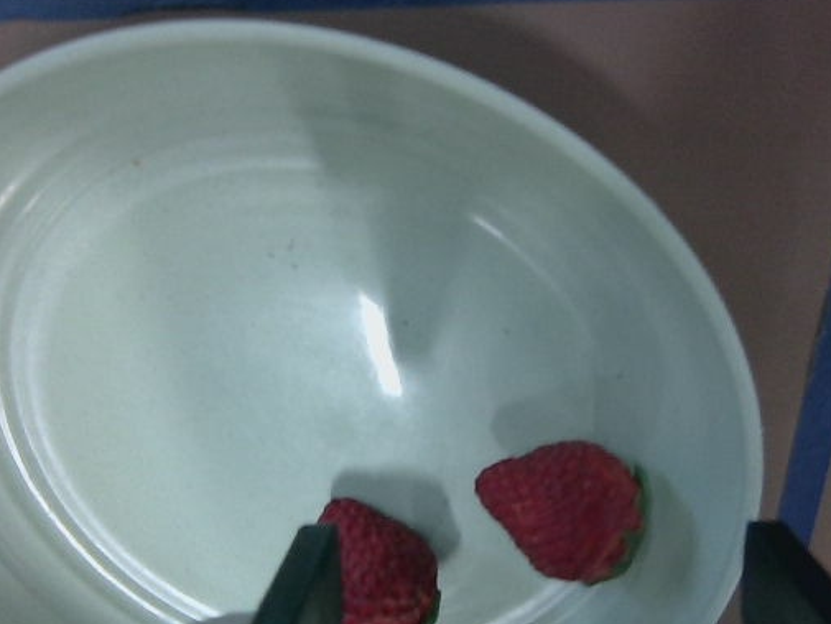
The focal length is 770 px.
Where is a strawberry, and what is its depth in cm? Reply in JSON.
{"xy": [565, 501], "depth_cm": 16.4}
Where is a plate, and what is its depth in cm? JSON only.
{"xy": [277, 267], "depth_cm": 15.7}
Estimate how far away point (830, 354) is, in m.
0.167
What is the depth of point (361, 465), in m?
0.183
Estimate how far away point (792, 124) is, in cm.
14.3
